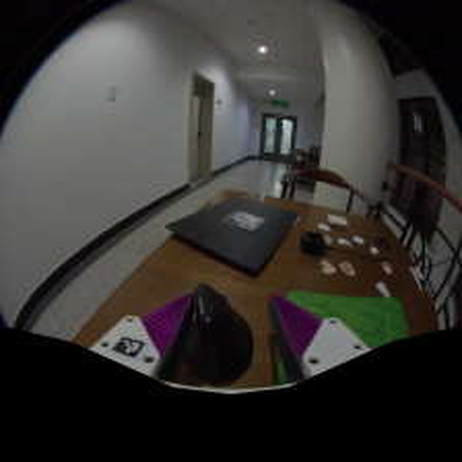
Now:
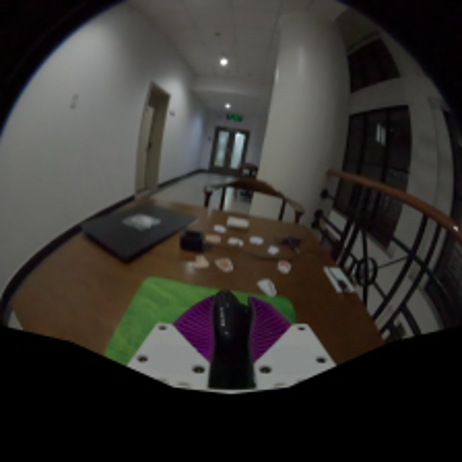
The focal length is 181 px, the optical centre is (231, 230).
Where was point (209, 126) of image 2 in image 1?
[255, 113]
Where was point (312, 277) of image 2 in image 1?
[405, 277]
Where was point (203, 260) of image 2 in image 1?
[329, 265]
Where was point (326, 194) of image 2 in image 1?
[386, 186]
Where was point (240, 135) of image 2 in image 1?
[287, 121]
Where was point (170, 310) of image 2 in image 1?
hidden
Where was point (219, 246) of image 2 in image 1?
[334, 248]
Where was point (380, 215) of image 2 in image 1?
[425, 207]
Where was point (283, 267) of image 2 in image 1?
[386, 267]
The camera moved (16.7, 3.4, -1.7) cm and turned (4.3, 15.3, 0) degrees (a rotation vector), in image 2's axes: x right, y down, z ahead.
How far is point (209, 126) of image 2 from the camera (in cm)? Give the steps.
In image 1: (255, 113)
Lens distortion: too large to triangulate
Depth by eye ≈ 588.6 cm
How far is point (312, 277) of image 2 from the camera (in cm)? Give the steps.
In image 1: (405, 277)
Lens distortion: too large to triangulate
Depth by eye ≈ 38.1 cm
